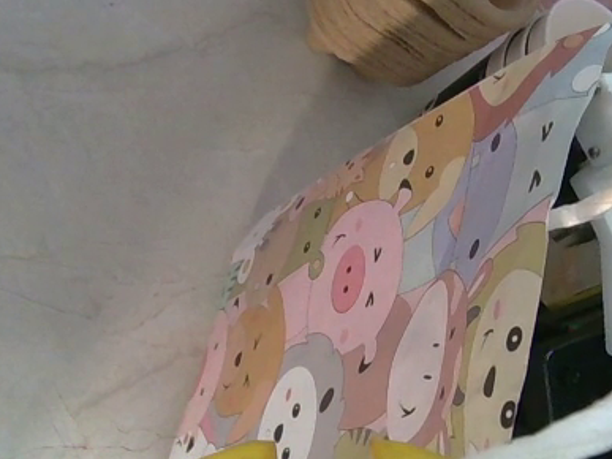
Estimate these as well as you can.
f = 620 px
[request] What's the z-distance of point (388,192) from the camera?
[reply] 22.4 cm.
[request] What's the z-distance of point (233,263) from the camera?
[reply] 36.9 cm.
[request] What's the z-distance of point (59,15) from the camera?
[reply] 36.5 cm.
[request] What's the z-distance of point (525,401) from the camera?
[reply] 16.3 cm.
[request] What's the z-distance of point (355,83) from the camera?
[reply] 45.8 cm.
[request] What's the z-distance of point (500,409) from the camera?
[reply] 13.3 cm.
